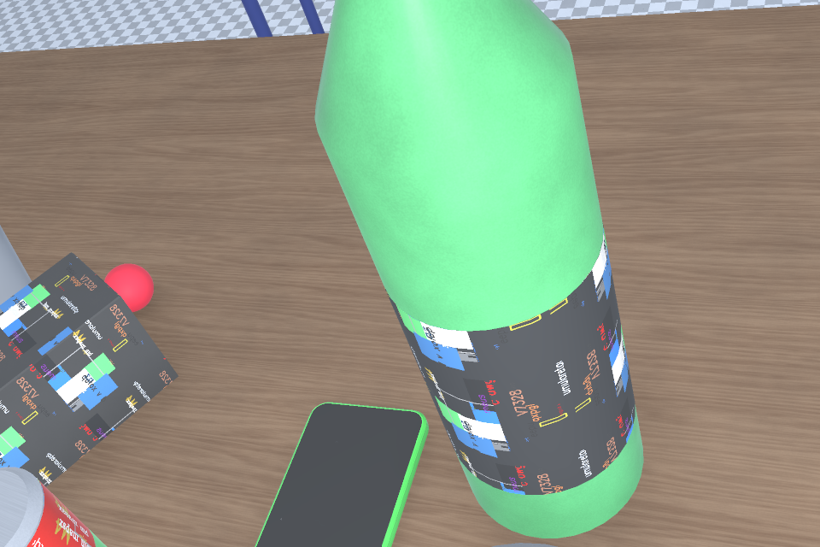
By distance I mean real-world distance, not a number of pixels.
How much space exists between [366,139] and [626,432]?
0.20 meters

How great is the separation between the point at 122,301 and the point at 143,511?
0.12 metres

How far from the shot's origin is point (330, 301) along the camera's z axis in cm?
59.9

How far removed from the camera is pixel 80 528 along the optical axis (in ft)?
1.32

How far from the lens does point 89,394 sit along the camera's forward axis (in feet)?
1.80

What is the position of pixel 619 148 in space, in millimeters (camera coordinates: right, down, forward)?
(136, -81, 623)

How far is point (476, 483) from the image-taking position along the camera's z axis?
445mm

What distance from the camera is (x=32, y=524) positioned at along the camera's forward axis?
1.211ft

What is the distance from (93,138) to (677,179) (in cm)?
48.9

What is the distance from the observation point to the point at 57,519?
1.259ft

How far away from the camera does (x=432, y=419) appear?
1.692 ft

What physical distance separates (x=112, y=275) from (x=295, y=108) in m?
0.21

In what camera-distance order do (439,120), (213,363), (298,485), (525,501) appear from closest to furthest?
1. (439,120)
2. (525,501)
3. (298,485)
4. (213,363)

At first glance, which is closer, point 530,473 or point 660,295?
point 530,473

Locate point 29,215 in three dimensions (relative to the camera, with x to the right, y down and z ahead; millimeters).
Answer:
(-300, -45, 756)

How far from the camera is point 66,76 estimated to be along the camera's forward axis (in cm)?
90.0

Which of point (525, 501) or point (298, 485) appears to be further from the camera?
point (298, 485)
